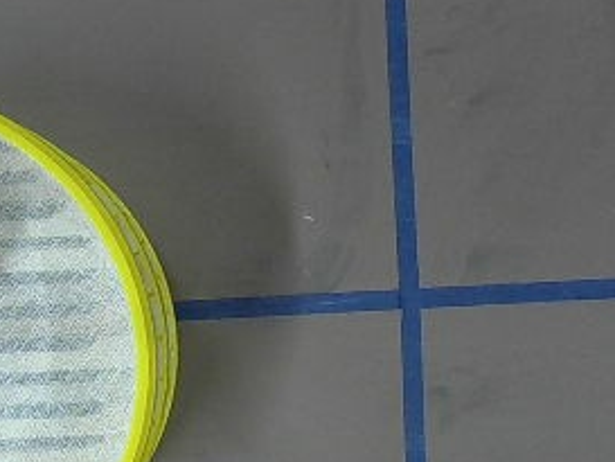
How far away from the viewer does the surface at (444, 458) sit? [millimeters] Approx. 512 mm
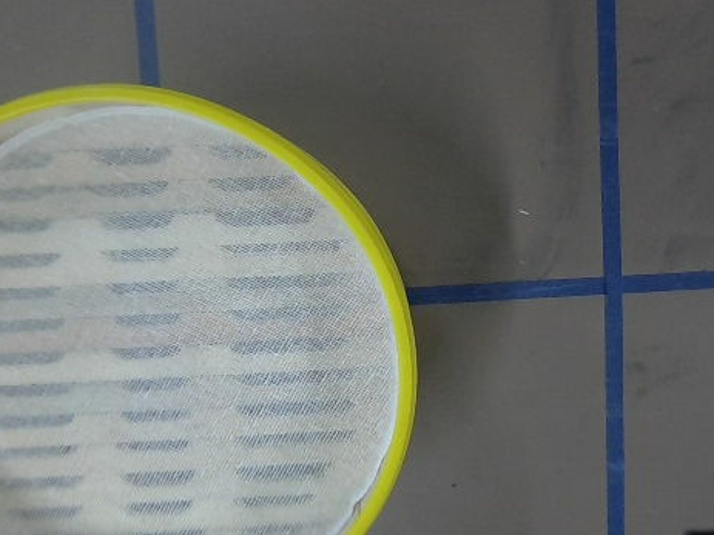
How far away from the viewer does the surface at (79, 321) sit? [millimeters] Approx. 310 mm
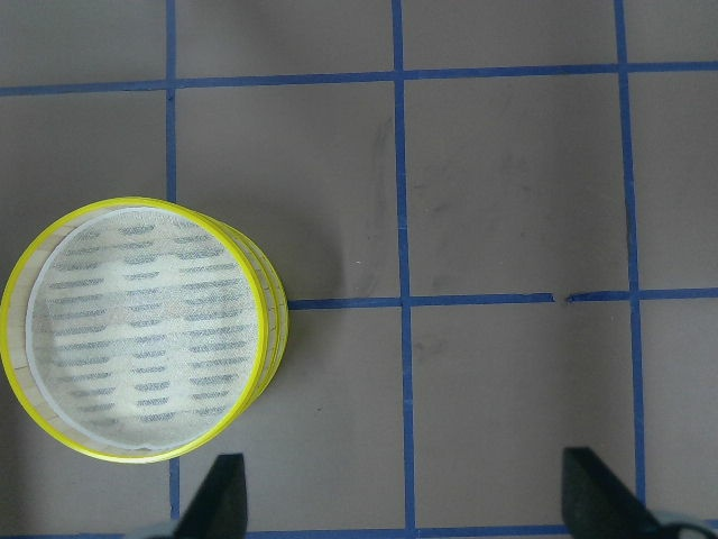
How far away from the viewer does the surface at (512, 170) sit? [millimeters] Approx. 540 mm
